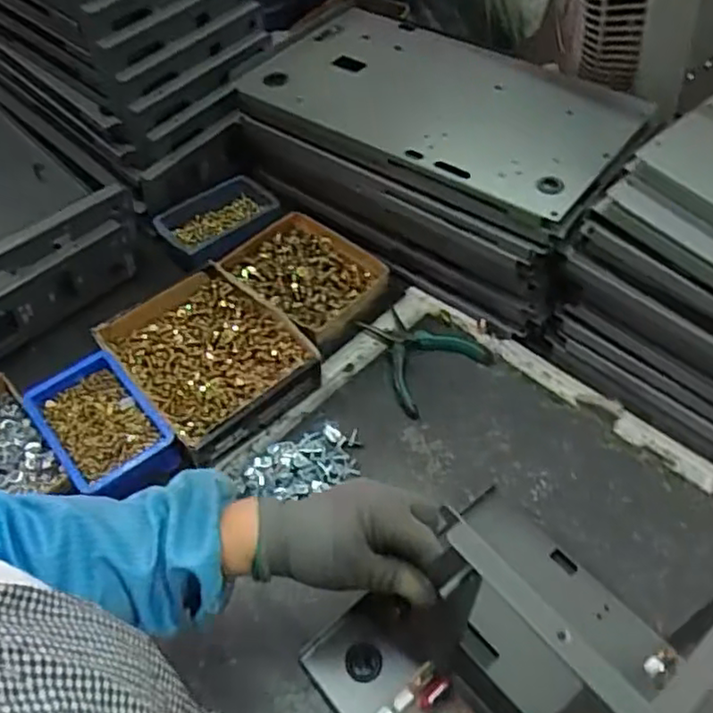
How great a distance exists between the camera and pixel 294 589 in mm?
609

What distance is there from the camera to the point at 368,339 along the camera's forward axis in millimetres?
793

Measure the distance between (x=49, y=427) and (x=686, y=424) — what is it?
2.137 feet

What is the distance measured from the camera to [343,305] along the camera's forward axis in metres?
0.804

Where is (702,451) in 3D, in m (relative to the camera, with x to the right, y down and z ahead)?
(0.349, 0.096, 0.683)

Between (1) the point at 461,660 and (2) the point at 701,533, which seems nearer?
(1) the point at 461,660

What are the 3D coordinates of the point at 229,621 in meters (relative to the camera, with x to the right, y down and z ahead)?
(-0.113, 0.235, 0.597)

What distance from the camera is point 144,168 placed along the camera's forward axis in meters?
0.897

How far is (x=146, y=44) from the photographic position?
0.805 meters

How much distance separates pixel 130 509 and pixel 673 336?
50.7cm

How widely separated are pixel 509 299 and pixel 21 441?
1.787ft

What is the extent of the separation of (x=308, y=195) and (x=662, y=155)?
0.421 m

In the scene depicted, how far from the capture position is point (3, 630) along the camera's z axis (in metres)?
0.264

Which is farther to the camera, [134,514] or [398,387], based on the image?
[398,387]

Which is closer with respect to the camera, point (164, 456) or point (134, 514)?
point (134, 514)

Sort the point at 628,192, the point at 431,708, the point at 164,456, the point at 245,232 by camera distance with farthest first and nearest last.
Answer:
the point at 245,232, the point at 164,456, the point at 628,192, the point at 431,708

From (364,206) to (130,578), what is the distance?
20.01 inches

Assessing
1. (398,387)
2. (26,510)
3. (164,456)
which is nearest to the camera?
(26,510)

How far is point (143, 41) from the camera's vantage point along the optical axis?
800mm

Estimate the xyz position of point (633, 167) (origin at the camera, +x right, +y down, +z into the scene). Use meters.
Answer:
(0.247, -0.169, 0.602)

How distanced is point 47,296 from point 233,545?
1.568 feet

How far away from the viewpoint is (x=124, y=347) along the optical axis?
762 millimetres

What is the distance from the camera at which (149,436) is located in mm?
671
